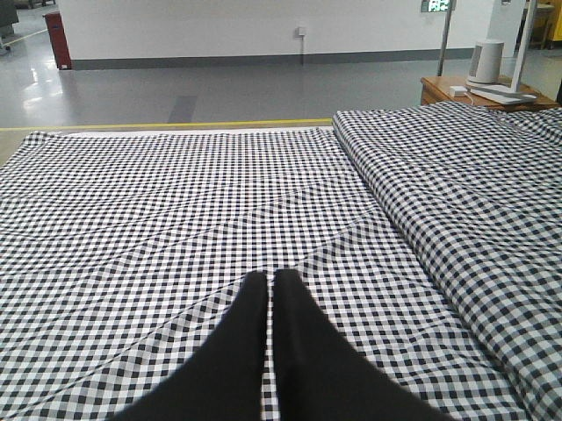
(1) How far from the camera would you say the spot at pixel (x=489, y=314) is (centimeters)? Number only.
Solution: 63.4
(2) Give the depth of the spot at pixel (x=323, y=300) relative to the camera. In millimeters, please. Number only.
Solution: 757
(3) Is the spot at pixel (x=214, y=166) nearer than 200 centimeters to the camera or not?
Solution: yes
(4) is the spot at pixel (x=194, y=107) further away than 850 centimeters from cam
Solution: no
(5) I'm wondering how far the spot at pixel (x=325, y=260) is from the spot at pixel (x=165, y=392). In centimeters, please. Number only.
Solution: 80.1
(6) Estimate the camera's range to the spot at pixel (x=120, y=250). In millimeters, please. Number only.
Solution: 903
